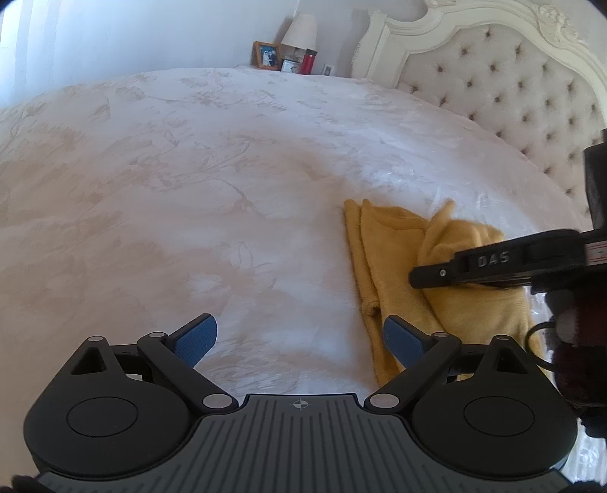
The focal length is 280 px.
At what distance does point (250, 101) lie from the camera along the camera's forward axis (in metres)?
0.503

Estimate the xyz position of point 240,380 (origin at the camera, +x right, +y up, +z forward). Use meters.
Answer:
(-0.035, -0.075, 0.155)

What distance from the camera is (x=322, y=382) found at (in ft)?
0.554

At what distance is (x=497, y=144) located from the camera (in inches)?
34.73

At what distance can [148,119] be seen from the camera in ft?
1.157

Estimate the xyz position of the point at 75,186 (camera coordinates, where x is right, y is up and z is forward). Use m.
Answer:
(-0.235, 0.071, 0.219)

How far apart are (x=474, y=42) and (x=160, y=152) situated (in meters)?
1.443

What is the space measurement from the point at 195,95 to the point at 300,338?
49.8 centimetres

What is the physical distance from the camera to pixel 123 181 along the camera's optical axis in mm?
248

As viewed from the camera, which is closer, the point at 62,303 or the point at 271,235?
the point at 62,303

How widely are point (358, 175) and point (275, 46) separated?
1451 mm

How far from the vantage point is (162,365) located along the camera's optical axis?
7.2cm

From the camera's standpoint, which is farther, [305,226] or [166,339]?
[305,226]

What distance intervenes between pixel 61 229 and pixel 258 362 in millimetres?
204

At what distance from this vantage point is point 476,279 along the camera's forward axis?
0.547ft

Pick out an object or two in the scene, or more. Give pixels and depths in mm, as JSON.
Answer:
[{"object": "white bedspread", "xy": [189, 189], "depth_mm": 269}, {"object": "red bottle", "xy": [309, 63], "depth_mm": 1207}, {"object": "tufted cream headboard", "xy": [511, 87], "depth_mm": 860}, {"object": "mustard yellow knit garment", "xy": [394, 261], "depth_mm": 261}, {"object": "lamp", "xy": [299, 30], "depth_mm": 1213}]

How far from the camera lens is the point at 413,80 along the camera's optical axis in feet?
3.739

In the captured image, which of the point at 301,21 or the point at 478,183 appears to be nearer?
the point at 478,183
